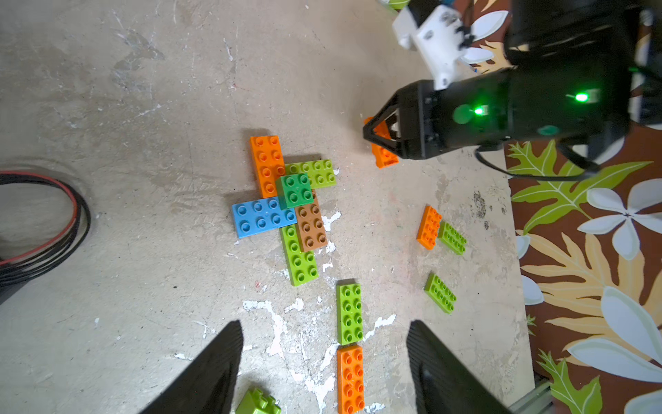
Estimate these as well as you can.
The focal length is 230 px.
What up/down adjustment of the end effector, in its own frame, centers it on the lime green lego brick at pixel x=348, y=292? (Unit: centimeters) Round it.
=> 13 cm down.
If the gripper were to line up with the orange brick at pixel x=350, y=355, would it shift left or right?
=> Right.
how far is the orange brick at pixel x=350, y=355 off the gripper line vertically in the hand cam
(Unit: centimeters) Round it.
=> 19 cm down.
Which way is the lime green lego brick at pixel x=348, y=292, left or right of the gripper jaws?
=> Right.
